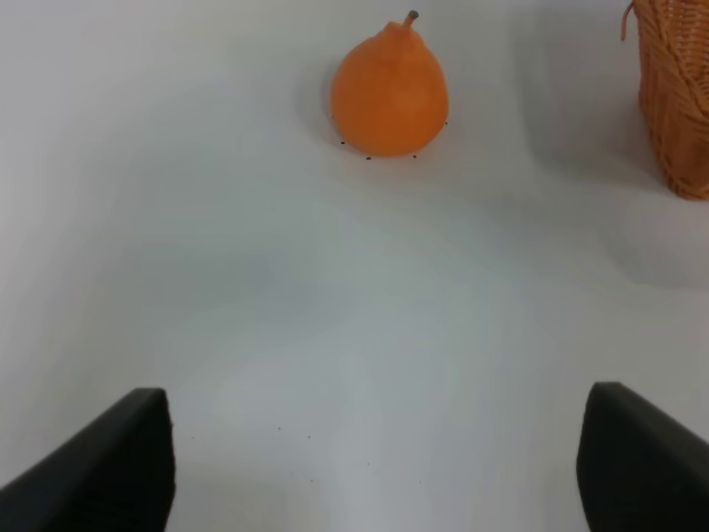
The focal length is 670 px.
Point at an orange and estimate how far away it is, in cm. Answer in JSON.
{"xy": [389, 90], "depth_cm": 44.0}
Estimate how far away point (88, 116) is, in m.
0.50
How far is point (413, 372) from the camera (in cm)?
40.1
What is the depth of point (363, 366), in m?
0.40
